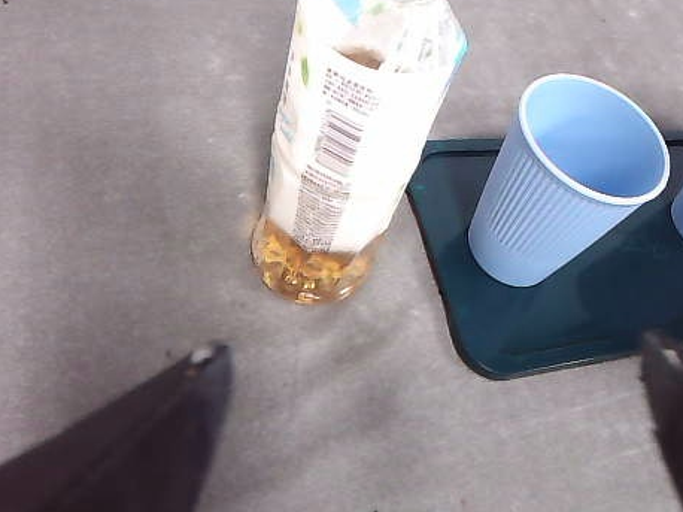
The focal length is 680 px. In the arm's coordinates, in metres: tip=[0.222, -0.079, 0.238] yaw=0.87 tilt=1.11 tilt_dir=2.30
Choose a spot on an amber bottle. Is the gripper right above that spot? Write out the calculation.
Amber bottle: pixel (355, 141)
Going straight down, the gripper lands: below the image
Gap right in the image ≈ -0.014 m
Gap up in the image ≈ 0.124 m
Image right, in the arm's axes = (cos(yaw), sin(yaw)) = (cos(0.87), sin(0.87)) = (0.645, 0.764)
Image up, in the arm's axes = (-sin(yaw), cos(yaw)) = (-0.764, 0.645)
Move = gap right * image right + gap up * image up = -0.014 * (0.645, 0.764) + 0.124 * (-0.764, 0.645) = (-0.104, 0.069) m
Target = tip + move = (0.222, -0.079) + (-0.104, 0.069) = (0.118, -0.010) m
Distance to move = sqrt((-0.104)^2 + 0.069^2) = 0.125 m
Lined up (within 0.02 m)? 0.125 >= 0.02, so no
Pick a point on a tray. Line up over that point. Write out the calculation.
Tray: pixel (606, 311)
Going straight down, the gripper lands: below the image
Gap right in the image ≈ 0.159 m
Gap up in the image ≈ 0.159 m
Image right, in the arm's axes = (cos(yaw), sin(yaw)) = (cos(0.87), sin(0.87)) = (0.645, 0.764)
Image up, in the arm's axes = (-sin(yaw), cos(yaw)) = (-0.764, 0.645)
Move = gap right * image right + gap up * image up = 0.159 * (0.645, 0.764) + 0.159 * (-0.764, 0.645) = (-0.019, 0.224) m
Target = tip + move = (0.222, -0.079) + (-0.019, 0.224) = (0.203, 0.145) m
Distance to move = sqrt((-0.019)^2 + 0.224^2) = 0.225 m
Lined up to begin with (within 0.02 m)? 0.225 >= 0.02, so no
